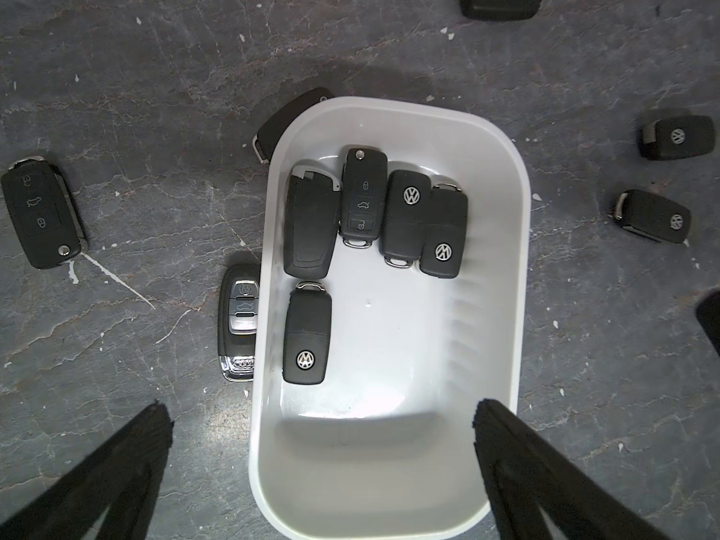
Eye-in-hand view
Would shoving the black car key at pixel (36, 193) rightward bring it closer to the middle of the picture?
1. no
2. yes
2
I want a half-size crop that excludes the black car key at pixel (36, 193). Which half do I discard, left or right?
1. left
2. right
1
Suppose the gripper grabbed at its current spot and missed the plain black key at pixel (409, 183); from the camera's view, was the miss to the left or right of the plain black key at pixel (409, 183)?
1. left
2. right
1
